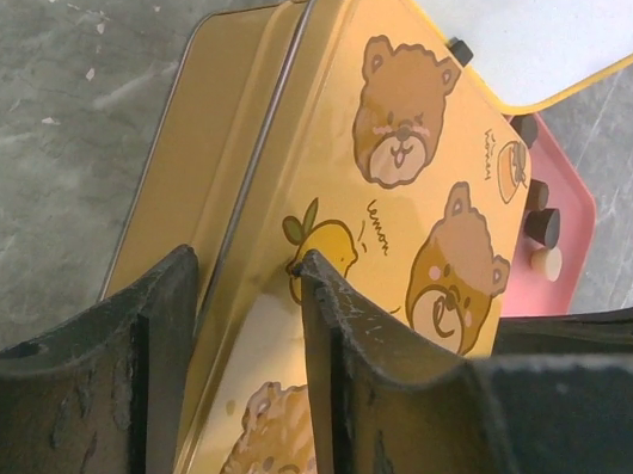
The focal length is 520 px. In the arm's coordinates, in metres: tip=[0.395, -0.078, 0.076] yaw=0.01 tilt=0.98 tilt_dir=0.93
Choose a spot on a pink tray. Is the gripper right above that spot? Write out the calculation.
Pink tray: pixel (536, 296)
Going straight down, the gripper lands at: (248, 256)
Gap right in the image: about 0.357 m
Gap up in the image: about -0.114 m
Image right, in the arm's axes = (cos(yaw), sin(yaw)) = (cos(0.01), sin(0.01)) = (1.000, 0.010)
Image up, in the arm's axes = (-sin(yaw), cos(yaw)) = (-0.010, 1.000)
Move = gap right * image right + gap up * image up = 0.357 * (1.000, 0.010) + (-0.114) * (-0.010, 1.000) = (0.358, -0.110) m
New position = tip + move = (0.395, -0.078) + (0.358, -0.110) = (0.753, -0.188) m
Distance to move = sqrt(0.358^2 + (-0.110)^2) = 0.375 m
Lined up (within 0.02 m)? 0.375 >= 0.02, so no
